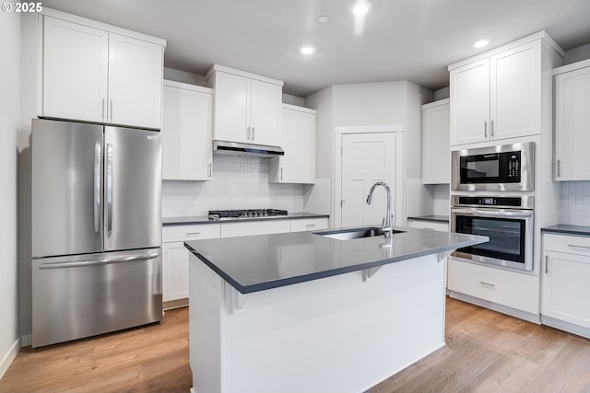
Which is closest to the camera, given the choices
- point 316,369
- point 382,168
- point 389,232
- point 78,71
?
point 316,369

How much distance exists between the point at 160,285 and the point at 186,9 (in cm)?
235

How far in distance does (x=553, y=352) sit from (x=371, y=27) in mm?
2973

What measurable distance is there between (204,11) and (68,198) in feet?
5.95

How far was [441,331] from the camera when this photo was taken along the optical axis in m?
2.26

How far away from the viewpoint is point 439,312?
2217 millimetres

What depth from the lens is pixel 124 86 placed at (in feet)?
8.71

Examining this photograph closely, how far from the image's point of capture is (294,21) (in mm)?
2549

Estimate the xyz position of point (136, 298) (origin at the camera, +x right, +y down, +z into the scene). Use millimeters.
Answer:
(-1364, 883, 2570)

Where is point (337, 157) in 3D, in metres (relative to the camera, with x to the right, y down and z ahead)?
(0.57, -0.52, 3.99)

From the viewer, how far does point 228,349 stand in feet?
4.19

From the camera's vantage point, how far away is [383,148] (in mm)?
3842

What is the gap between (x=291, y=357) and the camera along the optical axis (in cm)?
145

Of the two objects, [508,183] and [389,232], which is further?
[508,183]

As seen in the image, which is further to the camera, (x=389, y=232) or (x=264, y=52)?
(x=264, y=52)

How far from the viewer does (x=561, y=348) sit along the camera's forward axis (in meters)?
2.29

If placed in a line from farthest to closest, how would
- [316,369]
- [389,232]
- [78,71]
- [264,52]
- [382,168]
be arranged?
[382,168] > [264,52] > [78,71] > [389,232] > [316,369]

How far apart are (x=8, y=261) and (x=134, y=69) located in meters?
1.81

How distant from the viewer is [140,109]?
2.73m

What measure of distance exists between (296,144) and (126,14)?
235 cm

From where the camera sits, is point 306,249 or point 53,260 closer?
point 306,249

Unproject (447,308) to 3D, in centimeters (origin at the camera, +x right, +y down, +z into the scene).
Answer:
(158, 117, 309)

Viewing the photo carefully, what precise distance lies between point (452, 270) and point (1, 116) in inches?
163
